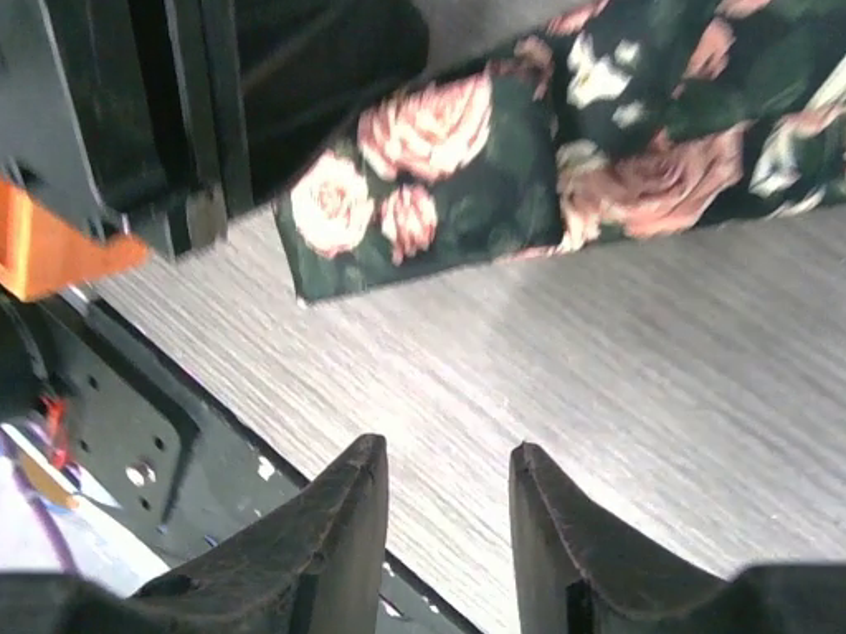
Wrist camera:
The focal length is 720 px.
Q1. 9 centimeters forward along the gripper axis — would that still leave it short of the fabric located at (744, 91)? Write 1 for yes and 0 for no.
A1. 0

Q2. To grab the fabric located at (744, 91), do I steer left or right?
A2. Right

